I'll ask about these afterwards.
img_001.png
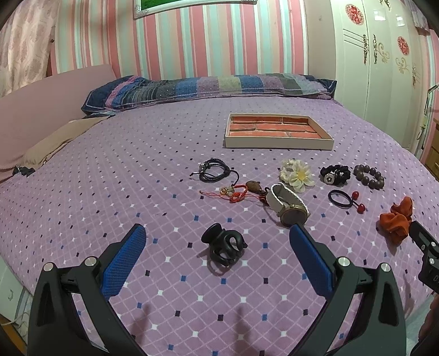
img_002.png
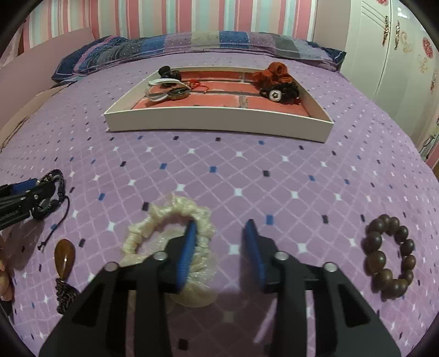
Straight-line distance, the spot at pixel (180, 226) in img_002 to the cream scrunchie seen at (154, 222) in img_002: 2.0 cm.
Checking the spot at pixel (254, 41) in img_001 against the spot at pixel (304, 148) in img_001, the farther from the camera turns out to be the spot at pixel (254, 41) in img_001.
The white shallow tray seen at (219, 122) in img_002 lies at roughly 20.0 cm from the camera.
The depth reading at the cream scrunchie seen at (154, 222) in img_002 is 11.7 cm.
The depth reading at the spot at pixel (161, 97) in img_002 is 26.5 cm.
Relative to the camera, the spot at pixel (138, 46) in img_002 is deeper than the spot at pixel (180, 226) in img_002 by 59.3 cm.
